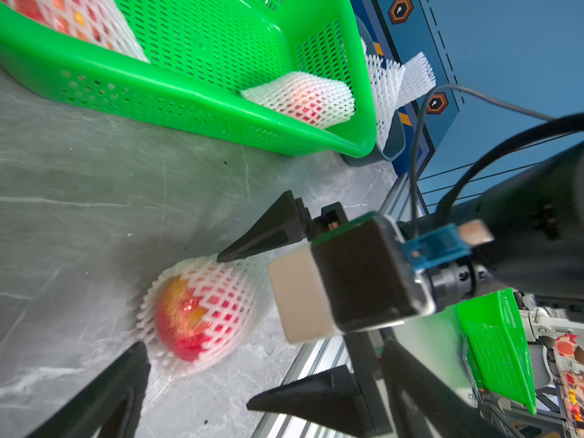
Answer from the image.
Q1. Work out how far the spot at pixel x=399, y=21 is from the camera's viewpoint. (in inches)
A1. 21.2 in

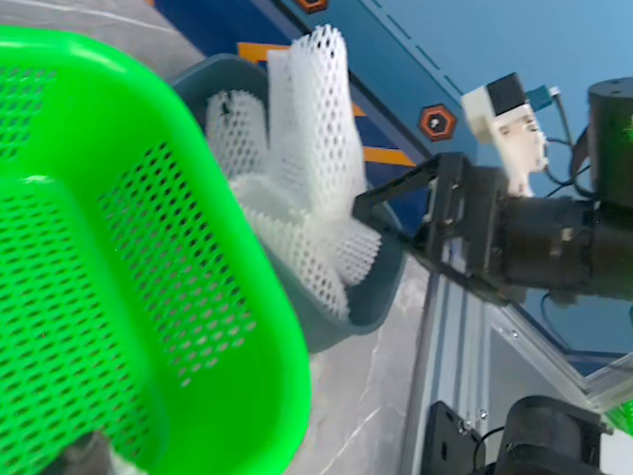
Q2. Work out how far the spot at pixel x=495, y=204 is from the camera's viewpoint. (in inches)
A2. 13.9 in

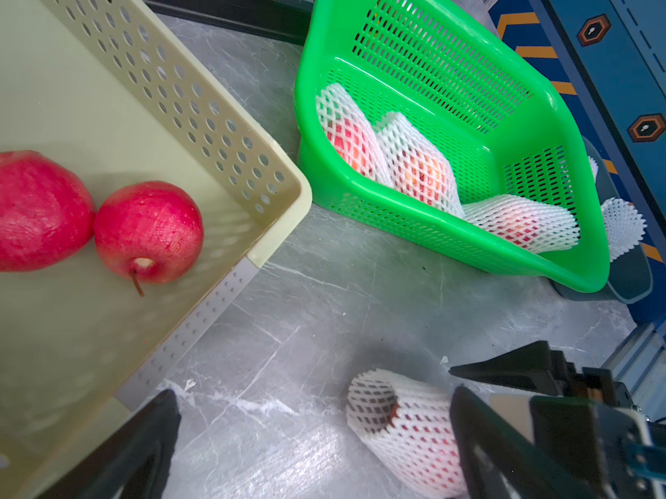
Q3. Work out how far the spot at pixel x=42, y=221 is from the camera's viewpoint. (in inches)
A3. 5.2 in

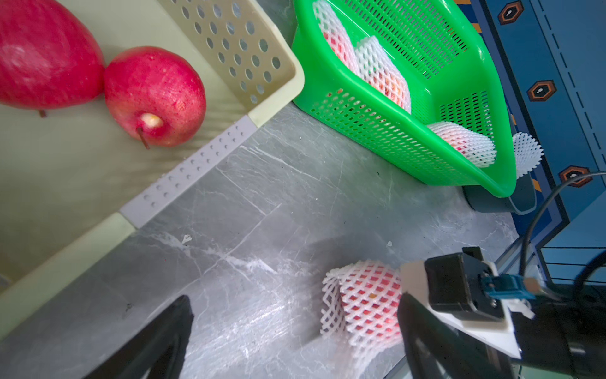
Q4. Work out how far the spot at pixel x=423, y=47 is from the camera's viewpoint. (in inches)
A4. 14.5 in

